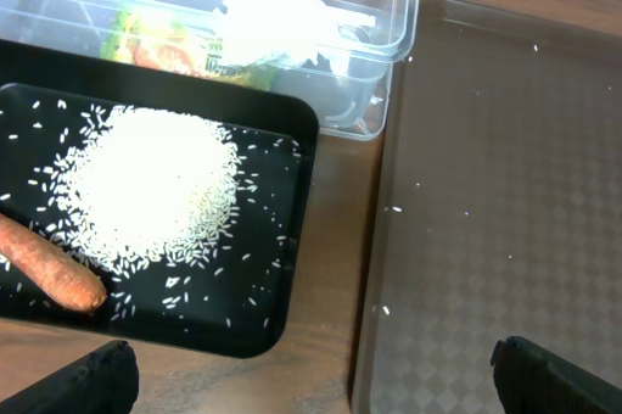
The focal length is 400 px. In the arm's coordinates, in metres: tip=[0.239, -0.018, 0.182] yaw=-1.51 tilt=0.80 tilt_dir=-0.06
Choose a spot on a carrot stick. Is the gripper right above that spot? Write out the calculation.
Carrot stick: pixel (62, 278)
Where the gripper would land: (276, 359)
Offset right in the picture: about -0.138 m
Offset up in the picture: about 0.046 m
Picture right, in the arm's axes = (cos(yaw), sin(yaw)) = (cos(-1.51), sin(-1.51)) = (0.061, -0.998)
Picture up, in the arm's axes = (-sin(yaw), cos(yaw)) = (0.998, 0.061)
Move = offset right * picture right + offset up * picture up = -0.138 * (0.061, -0.998) + 0.046 * (0.998, 0.061) = (0.037, 0.141) m
New position = tip + move = (0.239, -0.018) + (0.037, 0.141) = (0.276, 0.123) m
Distance to move = sqrt(0.037^2 + 0.141^2) = 0.146 m
Lined up (within 0.02 m)? 0.146 >= 0.02, so no
